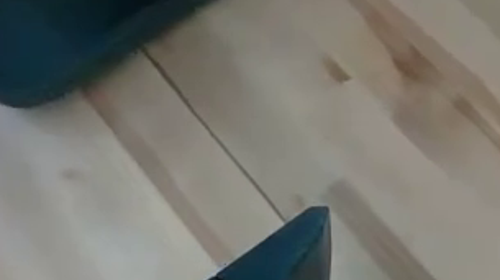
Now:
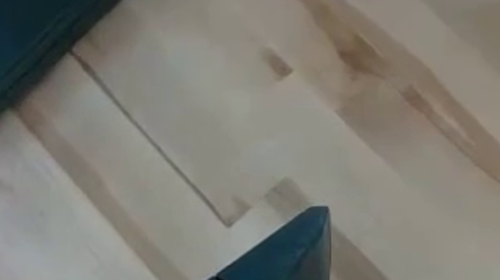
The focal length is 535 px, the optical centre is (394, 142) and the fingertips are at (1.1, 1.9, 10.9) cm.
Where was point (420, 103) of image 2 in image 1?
[470, 112]
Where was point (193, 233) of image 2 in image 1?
[254, 229]
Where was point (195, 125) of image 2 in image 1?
[259, 126]
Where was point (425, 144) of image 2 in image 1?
[474, 151]
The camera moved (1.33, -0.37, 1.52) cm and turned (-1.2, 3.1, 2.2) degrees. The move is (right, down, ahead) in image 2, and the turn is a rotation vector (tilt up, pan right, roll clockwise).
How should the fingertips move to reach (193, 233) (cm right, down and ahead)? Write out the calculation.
Match in image 1: (254, 229)
Lens distortion: small
Without the rotation = (254, 229) rotated by (1.2, -3.1, -2.2) degrees = (226, 225)
Parallax in x = 226 − 193 = 33 px
Pixels from centre = 226 − 394 = -168 px
Depth = (focal length × move right − pixels from centre × move ahead) / parallax = (535 × 1.33 − (-168) × 1.52) / 33 = (711.55 − (-255.36)) / 33 = 966.91 / 33 = 29.3 cm
Right of the camera = (x − centre x) × depth / focal length = (193 − 394) × 29.3 / 535 = -11.0 cm
Down from the camera = (y − centre y) × depth / focal length = (233 − 142) × 29.3 / 535 = 5.0 cm
Offset = (right, down, depth) − fingertips = (-11.0, 5.0, 29.3) − (1.1, 1.9, 10.9) = (-12.1, 3.1, 18.4) cm
Would the fingertips close on that exact spot? no
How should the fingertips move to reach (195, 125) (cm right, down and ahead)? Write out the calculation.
Match in image 1: (259, 126)
Lens distortion: small
Without the rotation = (259, 126) rotated by (1.2, -3.1, -2.2) degrees = (227, 120)
Parallax in x = 227 − 195 = 32 px
Pixels from centre = 227 − 394 = -167 px
Depth = (focal length × move right − pixels from centre × move ahead) / parallax = (535 × 1.33 − (-167) × 1.52) / 32 = (711.55 − (-253.84)) / 32 = 965.39 / 32 = 30.2 cm
Right of the camera = (x − centre x) × depth / focal length = (195 − 394) × 30.2 / 535 = -11.2 cm
Down from the camera = (y − centre y) × depth / focal length = (125 − 142) × 30.2 / 535 = -1.0 cm
Offset = (right, down, depth) − fingertips = (-11.2, -1.0, 30.2) − (1.1, 1.9, 10.9) = (-12.3, -2.9, 19.3) cm
Would the fingertips close on that exact spot? no
